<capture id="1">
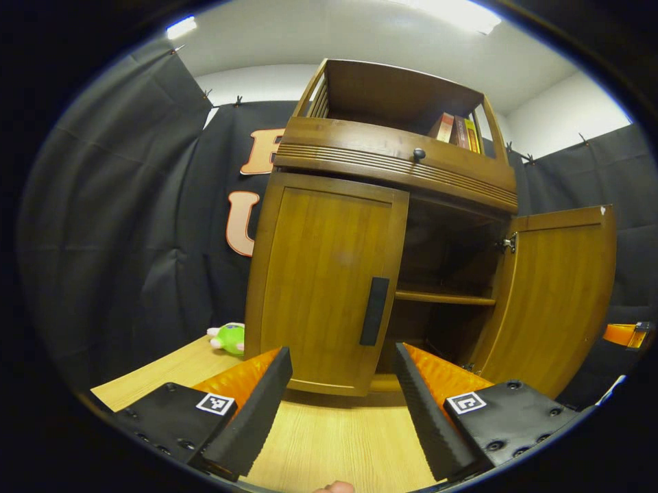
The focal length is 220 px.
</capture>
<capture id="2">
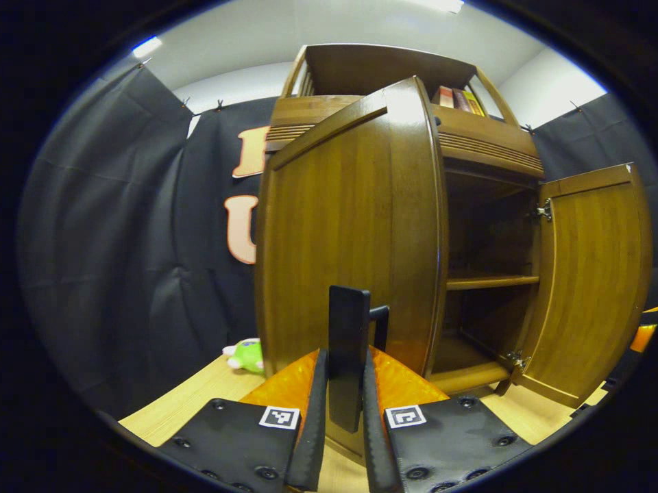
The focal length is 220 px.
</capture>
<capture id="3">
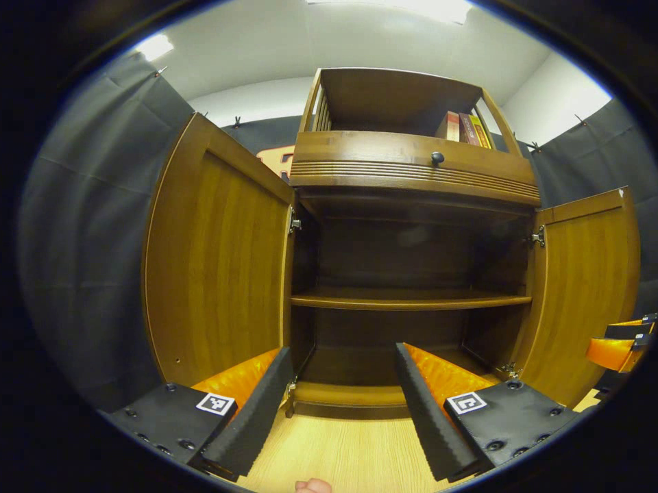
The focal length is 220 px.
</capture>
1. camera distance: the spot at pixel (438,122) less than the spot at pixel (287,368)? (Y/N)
N.
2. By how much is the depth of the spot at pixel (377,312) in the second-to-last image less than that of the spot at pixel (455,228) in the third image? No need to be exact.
21 in.
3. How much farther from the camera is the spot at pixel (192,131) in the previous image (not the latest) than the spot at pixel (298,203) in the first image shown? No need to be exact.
18 in.
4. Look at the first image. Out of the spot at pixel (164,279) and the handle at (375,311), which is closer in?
The handle at (375,311).
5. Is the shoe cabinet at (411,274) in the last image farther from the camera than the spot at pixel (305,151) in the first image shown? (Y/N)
Y.
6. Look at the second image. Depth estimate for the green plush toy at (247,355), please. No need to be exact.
21 in.
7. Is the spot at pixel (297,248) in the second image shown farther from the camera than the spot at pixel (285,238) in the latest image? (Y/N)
N.
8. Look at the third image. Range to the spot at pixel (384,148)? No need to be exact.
15 in.
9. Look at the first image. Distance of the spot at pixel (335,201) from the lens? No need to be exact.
16 in.
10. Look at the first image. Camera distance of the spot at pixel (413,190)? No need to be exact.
16 in.
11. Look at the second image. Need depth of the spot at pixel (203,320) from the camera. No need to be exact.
32 in.
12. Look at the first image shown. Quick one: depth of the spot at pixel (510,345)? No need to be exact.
11 in.
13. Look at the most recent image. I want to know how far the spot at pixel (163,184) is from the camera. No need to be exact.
5 in.
